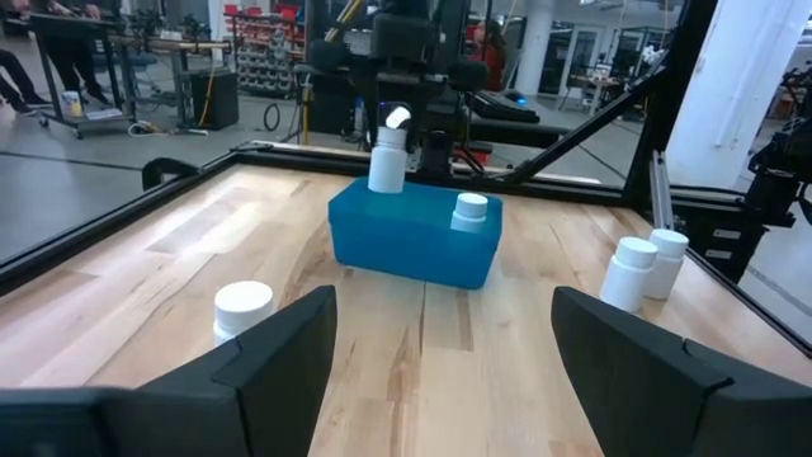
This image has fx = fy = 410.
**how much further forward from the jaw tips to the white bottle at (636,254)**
29.1 cm

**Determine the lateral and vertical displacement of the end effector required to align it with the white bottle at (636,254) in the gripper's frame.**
right by 22.1 cm; down by 10.9 cm

